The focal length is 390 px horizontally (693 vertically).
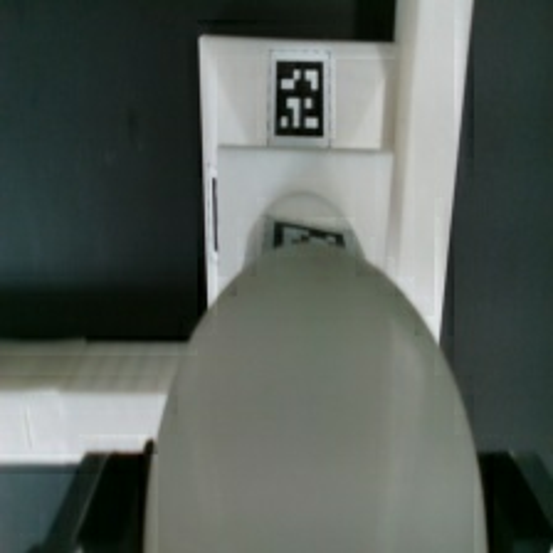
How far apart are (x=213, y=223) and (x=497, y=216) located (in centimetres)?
13.8

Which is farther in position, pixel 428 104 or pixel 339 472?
pixel 428 104

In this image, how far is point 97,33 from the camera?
0.174 meters

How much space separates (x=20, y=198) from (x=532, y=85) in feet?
0.797

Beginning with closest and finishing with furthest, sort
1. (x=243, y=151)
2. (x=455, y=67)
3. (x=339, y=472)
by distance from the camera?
(x=339, y=472) → (x=243, y=151) → (x=455, y=67)

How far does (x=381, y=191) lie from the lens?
12.6 centimetres

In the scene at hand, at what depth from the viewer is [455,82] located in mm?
151

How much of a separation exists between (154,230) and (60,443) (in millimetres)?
69

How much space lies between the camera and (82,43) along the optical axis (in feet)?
0.573

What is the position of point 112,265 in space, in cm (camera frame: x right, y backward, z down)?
(-8.4, -19.5, -0.2)

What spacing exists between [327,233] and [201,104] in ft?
0.255

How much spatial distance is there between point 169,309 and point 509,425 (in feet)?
0.619

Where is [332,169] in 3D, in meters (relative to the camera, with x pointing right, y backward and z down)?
(0.016, -0.124, -0.018)

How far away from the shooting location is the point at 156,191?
188mm

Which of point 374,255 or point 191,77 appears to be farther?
point 191,77

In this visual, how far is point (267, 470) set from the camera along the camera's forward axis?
0.213 feet

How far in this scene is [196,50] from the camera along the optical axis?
0.577 feet

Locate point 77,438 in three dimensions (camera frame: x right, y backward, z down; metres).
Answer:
(-0.092, -0.178, 0.043)

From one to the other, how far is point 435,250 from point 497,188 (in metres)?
0.050

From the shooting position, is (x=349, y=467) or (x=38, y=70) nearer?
(x=349, y=467)

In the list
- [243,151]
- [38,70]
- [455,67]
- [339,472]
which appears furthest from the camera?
[38,70]

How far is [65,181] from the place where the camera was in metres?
0.187

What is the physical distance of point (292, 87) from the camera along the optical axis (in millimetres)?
164
